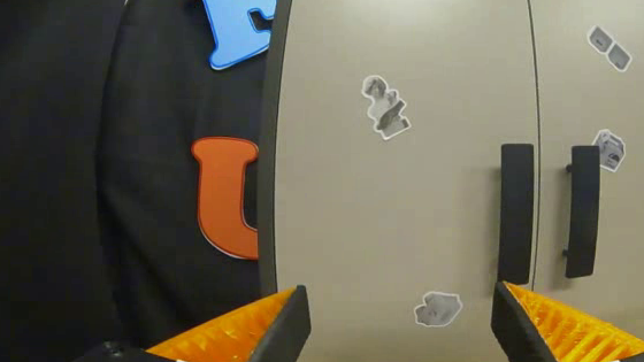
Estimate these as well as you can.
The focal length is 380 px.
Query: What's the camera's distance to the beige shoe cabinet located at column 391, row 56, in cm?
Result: Roughly 29.9 centimeters
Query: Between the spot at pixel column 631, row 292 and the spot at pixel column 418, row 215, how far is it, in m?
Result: Roughly 0.263 meters
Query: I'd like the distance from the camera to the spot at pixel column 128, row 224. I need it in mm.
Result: Roughly 749 millimeters
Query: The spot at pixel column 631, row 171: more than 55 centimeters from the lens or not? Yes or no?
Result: No
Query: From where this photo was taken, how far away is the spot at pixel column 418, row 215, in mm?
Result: Roughly 301 millimeters
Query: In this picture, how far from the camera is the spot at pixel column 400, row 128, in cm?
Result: Roughly 30.0 centimeters
